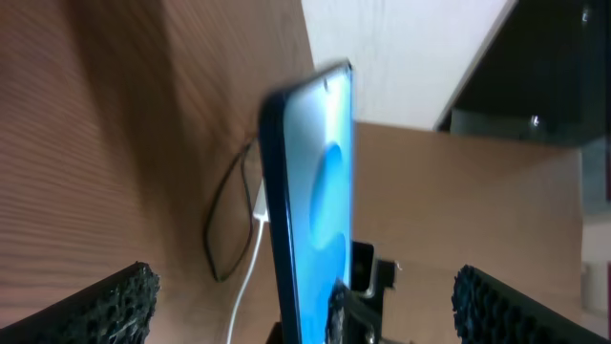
Input: I'd like to know the distance between the point at (360,20) and the point at (558,229). In m, please. Reply in plain English.
Output: ~0.794m
Input: Report the depth value at the point at (511,302). In m, please. Reply in plain English.
Output: Depth: 0.070m.
Input: Need to know how much deeper the point at (360,20) is than the point at (101,329). In m, please. Reply in plain English.
Output: 0.542m behind.
Input: How far do you reckon the point at (519,231) is from the point at (513,32)? In m, please. Reply in plain English.
Output: Approximately 0.536m.
